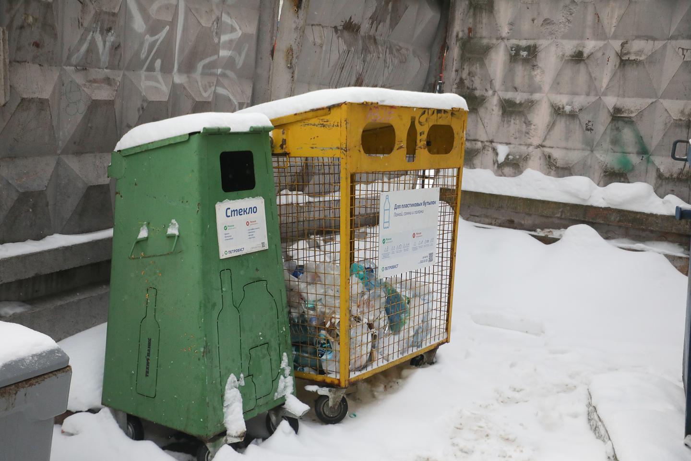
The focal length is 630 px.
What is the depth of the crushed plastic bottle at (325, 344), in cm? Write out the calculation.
Edges: (323, 330), (326, 359)
Actual size ≈ 14.4 cm
Size in pixels = √((326 − 323)² + (359 − 330)²) = 29 px
Distance = focal length × actual size ÷ size in pixels = 630 × 14.4 ÷ 29 = 312.8 cm
